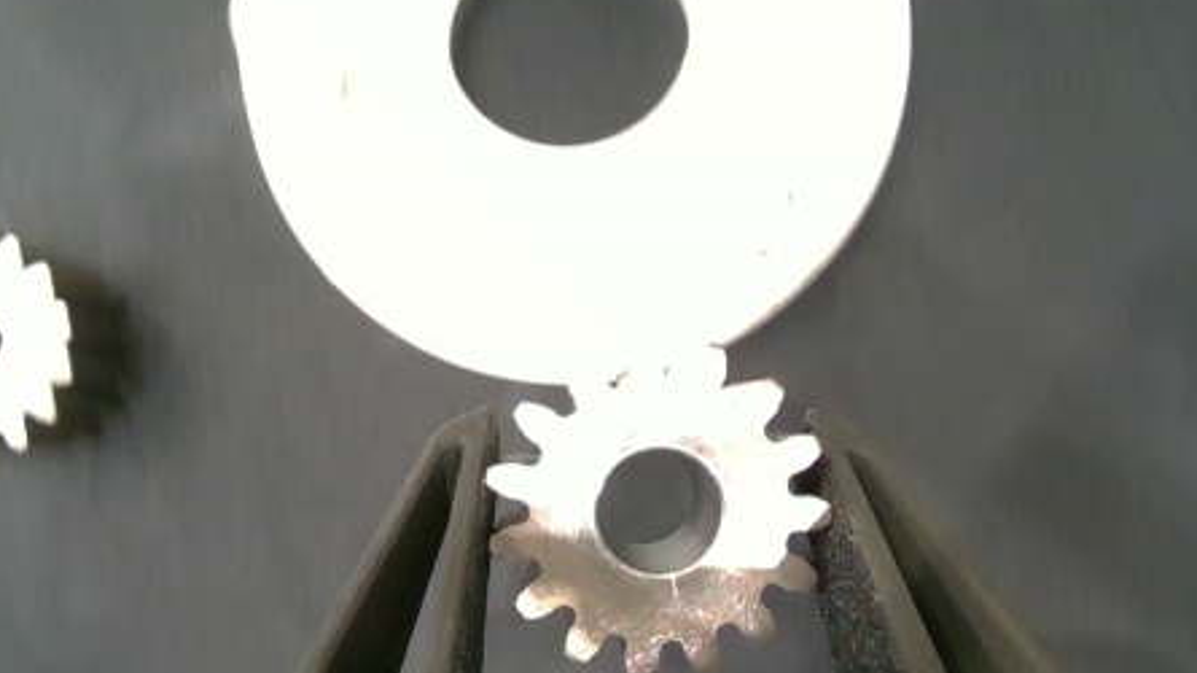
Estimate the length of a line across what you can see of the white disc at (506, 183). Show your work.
Real span ~ 12.5 cm
Endpoints: (273, 183), (875, 183)
Apparent span = 875 - 273 = 602 px
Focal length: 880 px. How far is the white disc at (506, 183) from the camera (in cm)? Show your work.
Depth = focal length * real span / apparent span = 880 * 12.5 / 602 = 18.3 cm
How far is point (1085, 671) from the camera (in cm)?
18.8
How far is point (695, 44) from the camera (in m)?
0.178
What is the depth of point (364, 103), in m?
0.181
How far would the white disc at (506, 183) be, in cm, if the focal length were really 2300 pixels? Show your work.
Depth = focal length * real span / apparent span = 2300 * 12.5 / 602 = 47.8 cm
